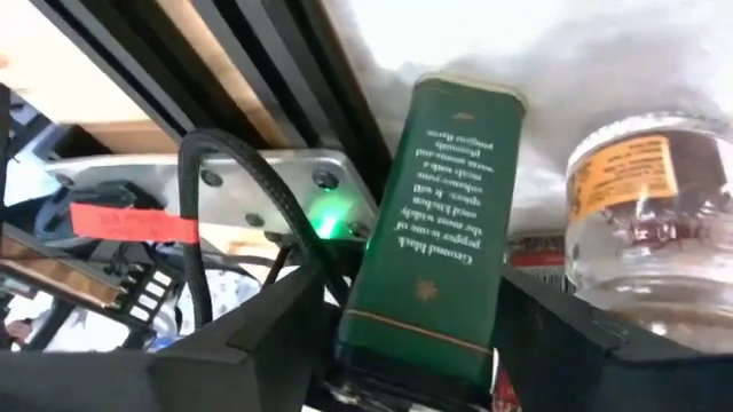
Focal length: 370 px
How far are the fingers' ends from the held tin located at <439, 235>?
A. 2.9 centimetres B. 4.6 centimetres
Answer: A
